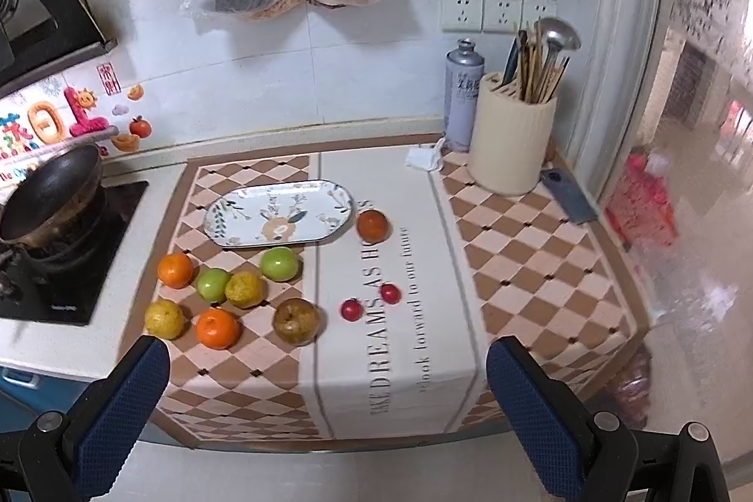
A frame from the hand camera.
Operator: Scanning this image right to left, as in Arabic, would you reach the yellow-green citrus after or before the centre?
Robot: after
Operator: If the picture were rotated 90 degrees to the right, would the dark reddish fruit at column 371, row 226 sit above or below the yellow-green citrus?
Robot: below
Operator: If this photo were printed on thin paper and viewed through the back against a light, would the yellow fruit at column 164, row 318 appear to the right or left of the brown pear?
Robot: right
